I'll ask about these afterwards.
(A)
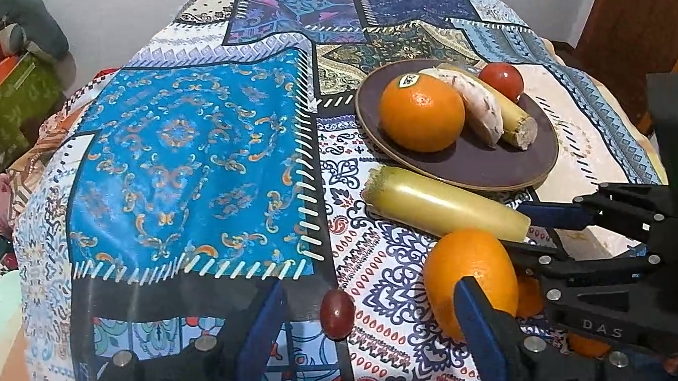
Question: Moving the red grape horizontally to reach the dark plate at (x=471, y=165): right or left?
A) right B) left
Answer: A)

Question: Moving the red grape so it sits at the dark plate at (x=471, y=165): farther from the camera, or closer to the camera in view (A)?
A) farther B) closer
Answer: A)

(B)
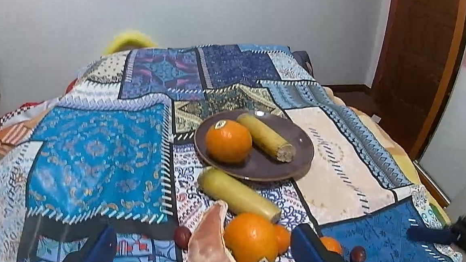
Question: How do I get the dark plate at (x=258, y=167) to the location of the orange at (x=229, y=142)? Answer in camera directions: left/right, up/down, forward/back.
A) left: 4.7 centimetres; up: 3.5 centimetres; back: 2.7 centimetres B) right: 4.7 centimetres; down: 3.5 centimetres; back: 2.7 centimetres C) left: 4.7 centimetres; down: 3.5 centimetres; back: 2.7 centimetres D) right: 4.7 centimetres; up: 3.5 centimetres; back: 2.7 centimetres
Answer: A)

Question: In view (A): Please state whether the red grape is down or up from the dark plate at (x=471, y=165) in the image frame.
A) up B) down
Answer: B)

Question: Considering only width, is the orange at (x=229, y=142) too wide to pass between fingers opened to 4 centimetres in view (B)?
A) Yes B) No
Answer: A)

